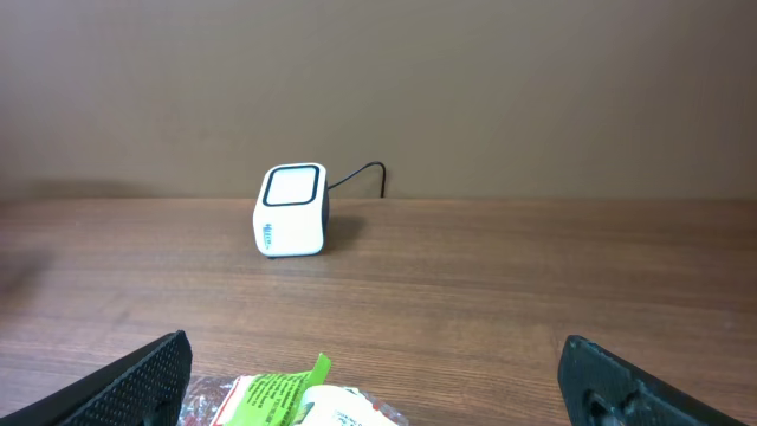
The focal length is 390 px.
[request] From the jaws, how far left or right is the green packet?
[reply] 7.7 cm to the left
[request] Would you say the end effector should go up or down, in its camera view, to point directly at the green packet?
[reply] down
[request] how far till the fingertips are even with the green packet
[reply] 11.0 cm
